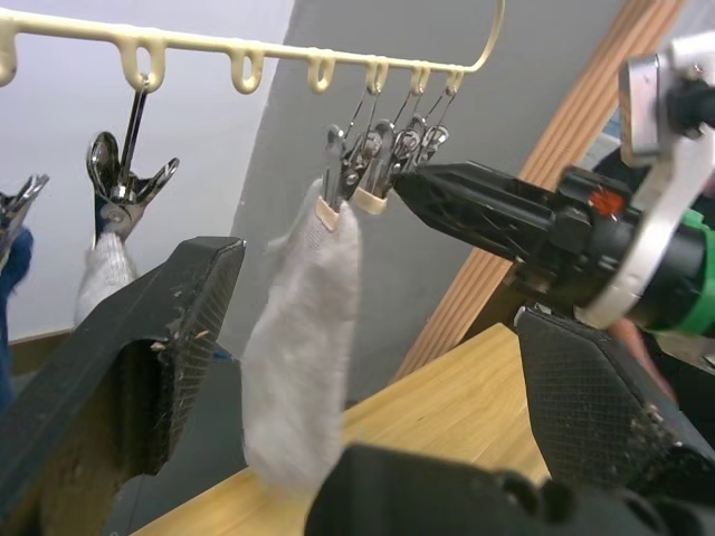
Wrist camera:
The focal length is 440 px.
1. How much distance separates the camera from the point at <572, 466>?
~8 cm
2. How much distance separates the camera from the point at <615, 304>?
~17 cm
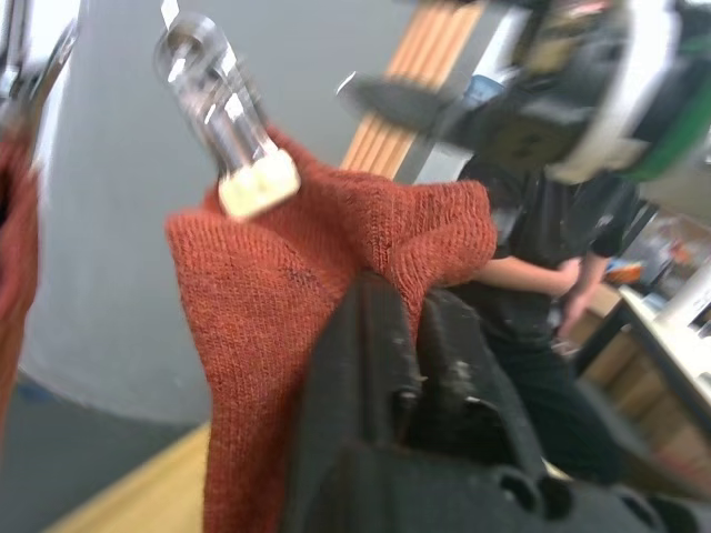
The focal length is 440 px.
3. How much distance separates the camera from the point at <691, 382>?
~78 cm
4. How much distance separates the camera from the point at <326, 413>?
~6 cm
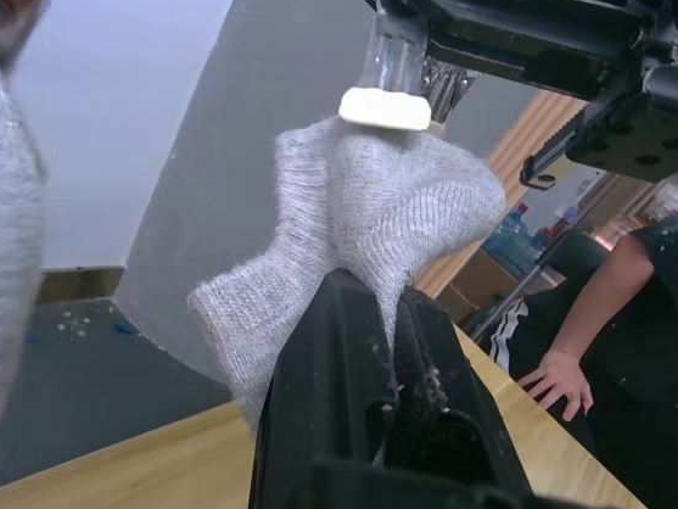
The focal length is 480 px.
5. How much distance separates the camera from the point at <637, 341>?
~89 cm
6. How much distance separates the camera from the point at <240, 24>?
~87 cm
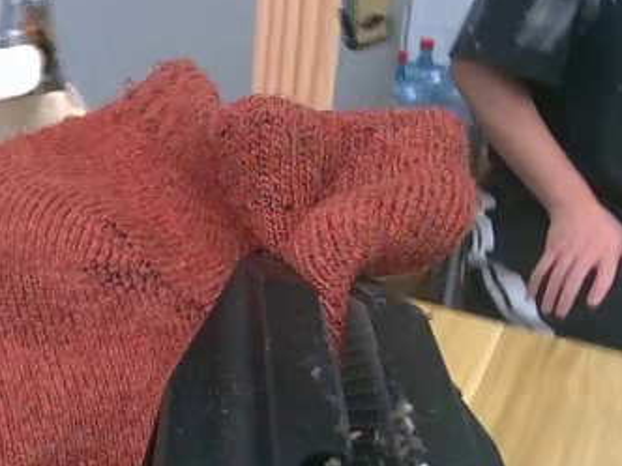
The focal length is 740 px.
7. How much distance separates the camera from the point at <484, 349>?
~48 cm
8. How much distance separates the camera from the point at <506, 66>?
~89 cm
